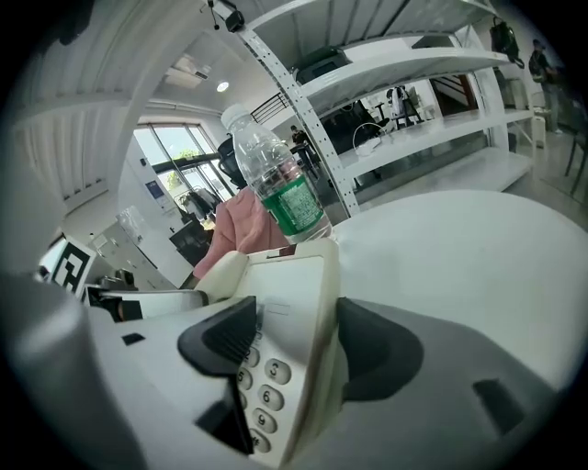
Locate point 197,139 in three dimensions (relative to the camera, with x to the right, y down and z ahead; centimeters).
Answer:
(-405.6, -380.5, 445.3)

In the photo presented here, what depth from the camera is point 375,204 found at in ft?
3.56

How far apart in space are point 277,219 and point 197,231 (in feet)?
11.74

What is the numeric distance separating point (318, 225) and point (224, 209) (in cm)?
128.4

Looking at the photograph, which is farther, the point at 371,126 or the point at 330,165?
the point at 371,126

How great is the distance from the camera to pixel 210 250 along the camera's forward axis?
3.516 feet

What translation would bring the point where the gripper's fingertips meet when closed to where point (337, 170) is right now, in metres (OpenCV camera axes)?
(0.179, -0.301, 0.419)

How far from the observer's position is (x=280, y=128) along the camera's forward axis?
5511 mm

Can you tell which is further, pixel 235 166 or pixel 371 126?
pixel 371 126

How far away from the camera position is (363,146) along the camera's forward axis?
553 mm

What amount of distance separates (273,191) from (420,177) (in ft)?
4.93

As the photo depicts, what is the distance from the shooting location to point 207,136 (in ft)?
15.79

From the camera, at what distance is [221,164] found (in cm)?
151.2

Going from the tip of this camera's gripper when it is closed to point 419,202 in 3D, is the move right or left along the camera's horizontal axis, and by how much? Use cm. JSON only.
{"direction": "right", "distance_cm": 20.4}

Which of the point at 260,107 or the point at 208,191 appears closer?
the point at 208,191

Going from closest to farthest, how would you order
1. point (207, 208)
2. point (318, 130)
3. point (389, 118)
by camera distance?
1. point (318, 130)
2. point (389, 118)
3. point (207, 208)

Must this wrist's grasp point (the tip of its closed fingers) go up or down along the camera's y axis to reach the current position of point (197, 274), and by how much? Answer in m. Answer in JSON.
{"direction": "down", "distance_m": 0.281}

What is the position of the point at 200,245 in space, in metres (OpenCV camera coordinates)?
(-2.192, 0.337, 2.842)

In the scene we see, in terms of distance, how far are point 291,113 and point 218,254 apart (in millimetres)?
6863

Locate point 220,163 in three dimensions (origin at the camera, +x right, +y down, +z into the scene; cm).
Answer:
(-92.6, -83.9, 150.7)

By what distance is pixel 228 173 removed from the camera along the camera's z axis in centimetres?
160.6

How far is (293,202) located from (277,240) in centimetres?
81.5

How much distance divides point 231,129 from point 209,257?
1126 millimetres

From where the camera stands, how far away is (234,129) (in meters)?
0.13

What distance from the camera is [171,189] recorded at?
3.01 metres

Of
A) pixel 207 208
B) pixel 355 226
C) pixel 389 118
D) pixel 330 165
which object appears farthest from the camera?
pixel 207 208

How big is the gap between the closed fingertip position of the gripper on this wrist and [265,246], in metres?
0.73
